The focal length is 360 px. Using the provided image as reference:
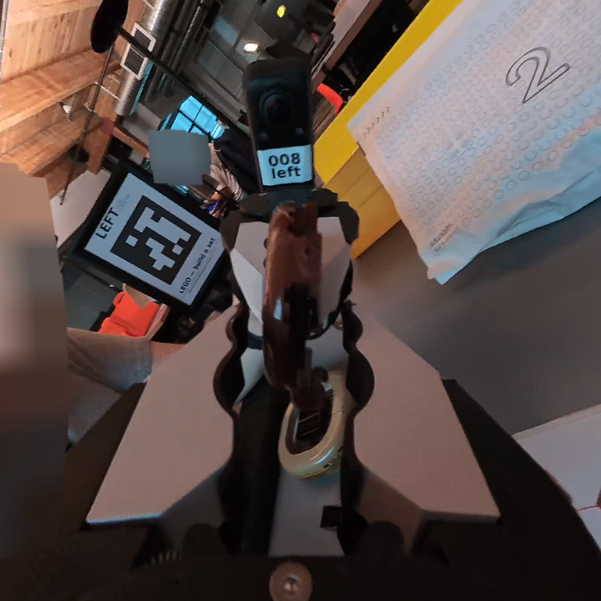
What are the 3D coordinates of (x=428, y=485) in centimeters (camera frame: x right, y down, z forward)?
(2.4, 3.6, 6.4)

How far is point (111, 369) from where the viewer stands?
0.482 m

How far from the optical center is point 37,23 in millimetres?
4710

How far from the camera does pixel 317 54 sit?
1716 millimetres

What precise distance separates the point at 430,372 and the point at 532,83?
0.862 ft

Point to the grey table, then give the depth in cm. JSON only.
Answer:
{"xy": [519, 301], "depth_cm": 24.9}

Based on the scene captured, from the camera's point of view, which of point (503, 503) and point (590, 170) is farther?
point (590, 170)

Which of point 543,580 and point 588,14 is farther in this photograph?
point 588,14

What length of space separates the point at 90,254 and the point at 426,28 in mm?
748

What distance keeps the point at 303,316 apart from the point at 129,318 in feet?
9.555

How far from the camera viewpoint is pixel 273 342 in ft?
0.424

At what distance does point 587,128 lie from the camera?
0.757 ft

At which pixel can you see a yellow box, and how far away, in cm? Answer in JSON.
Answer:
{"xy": [370, 194], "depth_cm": 42.4}

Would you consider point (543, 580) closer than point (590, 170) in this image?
Yes

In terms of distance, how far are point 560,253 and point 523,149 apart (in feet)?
0.240

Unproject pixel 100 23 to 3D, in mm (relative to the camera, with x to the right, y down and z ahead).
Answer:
(-1261, -1697, 2450)

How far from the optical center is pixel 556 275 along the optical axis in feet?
0.782

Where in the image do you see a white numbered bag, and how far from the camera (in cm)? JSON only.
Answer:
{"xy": [542, 92], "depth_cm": 25.4}

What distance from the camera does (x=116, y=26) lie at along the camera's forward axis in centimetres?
255.6

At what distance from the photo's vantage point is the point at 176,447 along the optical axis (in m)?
0.072
